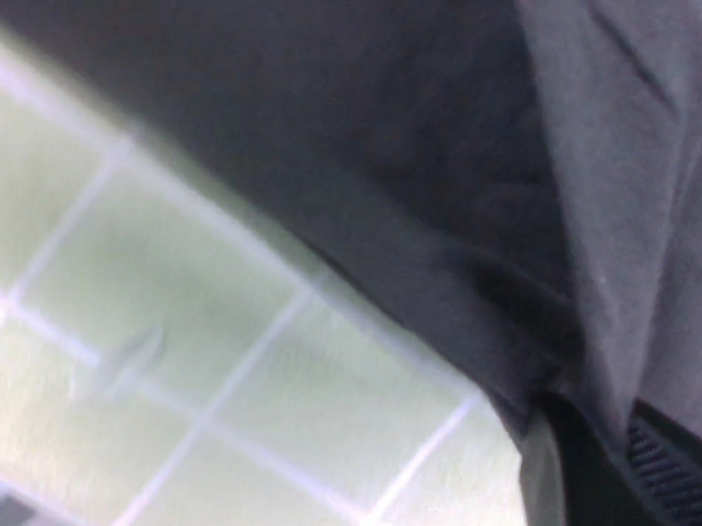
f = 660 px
How far does the spot at pixel x=390, y=82 lie from the point of view of this shot? Report lengths in centimetres. Number only. 12.8
Say the depth of the spot at pixel x=140, y=298. Report lengths in centimetres. Number only. 13.5
depth of the spot at pixel x=66, y=468
Report lengths in centimetres. Number only. 14.2
